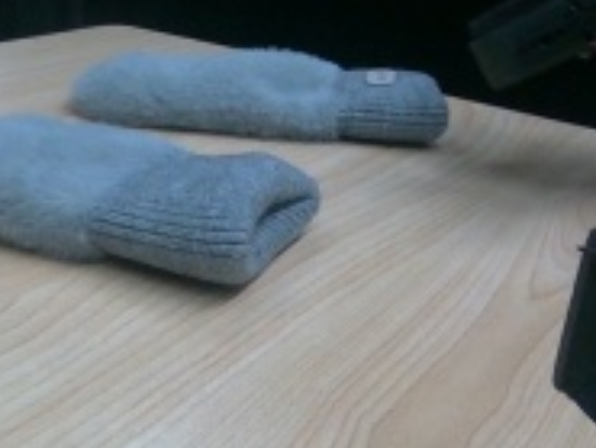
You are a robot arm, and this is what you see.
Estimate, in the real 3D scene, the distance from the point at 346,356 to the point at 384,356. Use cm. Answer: 1.2
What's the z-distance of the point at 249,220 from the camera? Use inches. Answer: 9.6
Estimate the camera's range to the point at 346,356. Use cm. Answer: 23.1
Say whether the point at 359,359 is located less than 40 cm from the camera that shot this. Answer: Yes
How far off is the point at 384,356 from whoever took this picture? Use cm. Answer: 23.3
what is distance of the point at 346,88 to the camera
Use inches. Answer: 16.4
